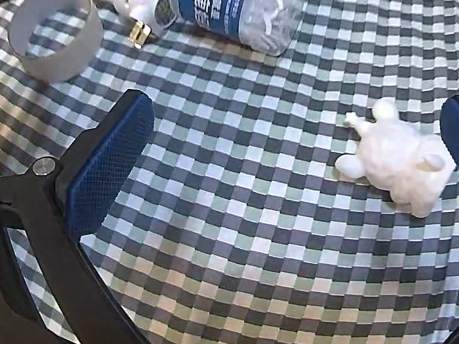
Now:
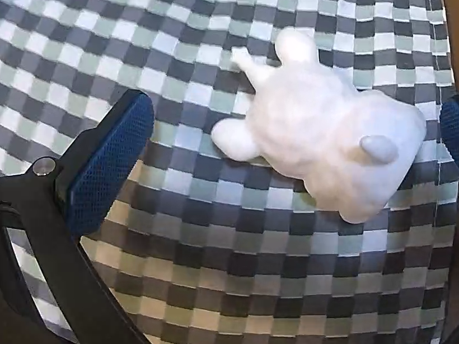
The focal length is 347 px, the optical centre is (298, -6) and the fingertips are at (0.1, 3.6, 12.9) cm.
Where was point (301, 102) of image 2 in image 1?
[390, 139]
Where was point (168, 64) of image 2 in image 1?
[302, 123]
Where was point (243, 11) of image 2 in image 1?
[347, 87]
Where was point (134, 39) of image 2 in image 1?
[278, 108]
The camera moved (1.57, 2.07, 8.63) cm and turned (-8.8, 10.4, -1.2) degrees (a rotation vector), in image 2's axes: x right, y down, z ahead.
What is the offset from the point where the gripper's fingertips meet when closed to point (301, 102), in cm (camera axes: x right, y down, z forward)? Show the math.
Same point in image 1: (390, 139)
Lens distortion: too large to triangulate
Estimated depth ≈ 10.9 cm
Right of the camera = (x − centre x) × depth ÷ focal length = (301 − 298) × 10.9 ÷ 347 = 0.1 cm
Down from the camera = (y − centre y) × depth ÷ focal length = (102 − (-6)) × 10.9 ÷ 347 = 3.4 cm
From the fingertips = (right, down, depth) − fingertips = (0.1, 3.4, 10.9) − (0.1, 3.6, 12.9) = (0.0, -0.2, -2.0) cm
Between the fingers? yes
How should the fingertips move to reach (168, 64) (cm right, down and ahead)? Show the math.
Same point in image 1: (302, 123)
Lens distortion: too large to triangulate
Estimated depth ≈ 13.6 cm
Right of the camera ≈ -5.5 cm
Down from the camera ≈ 2.9 cm
From the fingertips = (right, down, depth) − fingertips = (-5.5, 2.9, 13.6) − (0.1, 3.6, 12.9) = (-5.6, -0.7, 0.7) cm
Between the fingers? no
